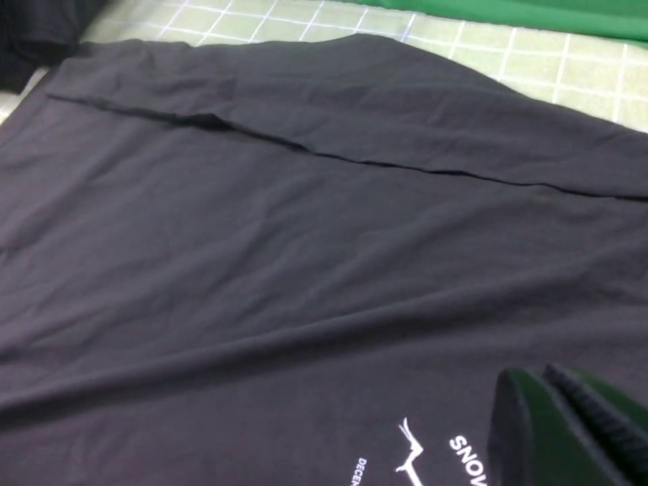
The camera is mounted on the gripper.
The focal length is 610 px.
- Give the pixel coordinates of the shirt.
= (276, 256)
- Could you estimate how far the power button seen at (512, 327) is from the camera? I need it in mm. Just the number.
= not found
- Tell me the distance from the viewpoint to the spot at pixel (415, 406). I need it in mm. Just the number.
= 361
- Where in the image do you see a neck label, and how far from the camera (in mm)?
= neck label not found
